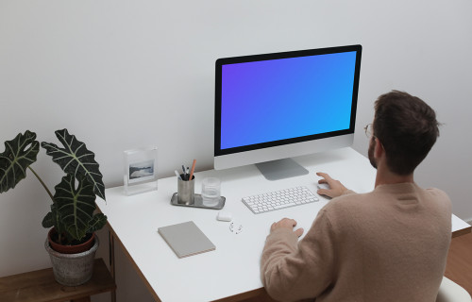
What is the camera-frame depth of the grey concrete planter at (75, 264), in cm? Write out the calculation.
Opposite edges: (45, 246), (98, 246)
True span across the line of sight ≈ 18.7 cm
Span in the image = 98 - 45 = 53 px
Focal length ≈ 630 px
Distance = focal length × true span / span in the image = 630 × 18.7 / 53 = 222.3 cm
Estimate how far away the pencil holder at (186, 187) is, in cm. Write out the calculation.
Opposite edges: (186, 173), (185, 205)
True span across the line of sight ≈ 11.6 cm
Span in the image = √((186 - 185)² + (205 - 173)²) = 32 px
Distance = focal length × true span / span in the image = 630 × 11.6 / 32 = 228.4 cm
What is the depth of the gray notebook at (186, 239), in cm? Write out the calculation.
Opposite edges: (157, 229), (215, 248)
True span across the line of sight ≈ 20.1 cm
Span in the image = √((215 - 157)² + (248 - 229)²) = 61 px
Distance = focal length × true span / span in the image = 630 × 20.1 / 61 = 207.6 cm
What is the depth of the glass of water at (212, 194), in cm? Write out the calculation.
Opposite edges: (211, 177), (210, 207)
True span across the line of sight ≈ 11.0 cm
Span in the image = √((211 - 210)² + (207 - 177)²) = 30 px
Distance = focal length × true span / span in the image = 630 × 11.0 / 30 = 231.0 cm
